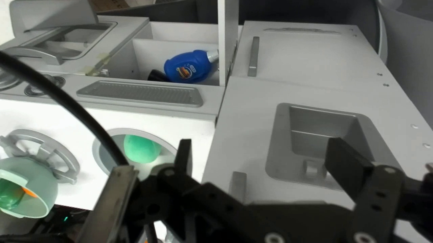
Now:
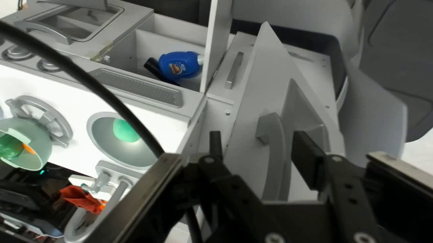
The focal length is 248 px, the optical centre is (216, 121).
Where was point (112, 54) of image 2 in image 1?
[111, 68]
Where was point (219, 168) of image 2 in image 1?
on the gripper
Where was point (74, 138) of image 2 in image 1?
[82, 171]
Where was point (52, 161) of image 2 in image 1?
[64, 203]
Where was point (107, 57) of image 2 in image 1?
[105, 71]
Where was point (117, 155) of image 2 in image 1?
hidden
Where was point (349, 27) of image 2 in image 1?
out of view
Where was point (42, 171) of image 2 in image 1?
[65, 218]
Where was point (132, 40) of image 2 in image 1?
[131, 51]
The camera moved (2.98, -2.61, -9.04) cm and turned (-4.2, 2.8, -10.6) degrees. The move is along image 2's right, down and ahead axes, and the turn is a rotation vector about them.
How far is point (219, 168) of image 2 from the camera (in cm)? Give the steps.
Match in image 1: it moves with the camera, so can't triangulate
Depth: about 11.7 cm
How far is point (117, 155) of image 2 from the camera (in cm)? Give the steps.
Match in image 1: hidden, so can't triangulate
Depth: about 52.9 cm
